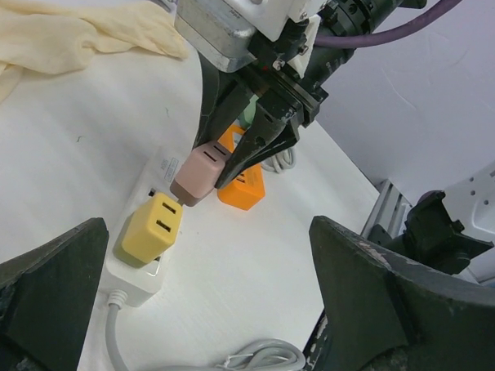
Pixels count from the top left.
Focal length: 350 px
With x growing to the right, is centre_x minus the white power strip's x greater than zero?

Yes.

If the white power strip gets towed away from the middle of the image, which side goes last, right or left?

Right.

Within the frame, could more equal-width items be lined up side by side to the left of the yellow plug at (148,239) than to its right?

No.

